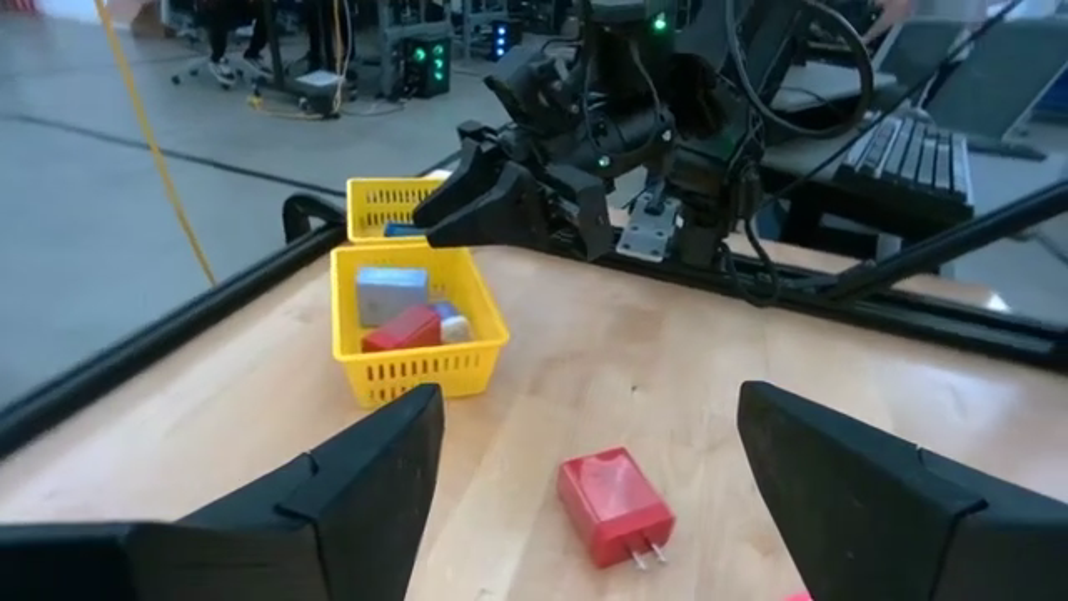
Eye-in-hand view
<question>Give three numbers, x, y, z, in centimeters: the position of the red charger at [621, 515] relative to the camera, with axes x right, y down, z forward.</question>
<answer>(4.5, 11.3, 29.1)</answer>
